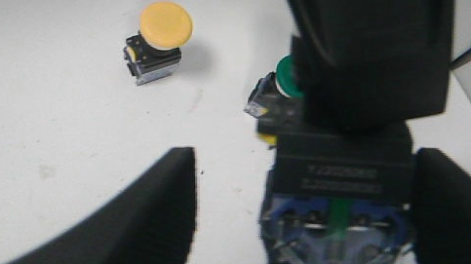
(1) Tell me how wide the yellow button is.
Solution: approx. 0.037 metres
(2) Can you tell how far the yellow button is from the camera?
Solution: approx. 0.352 metres
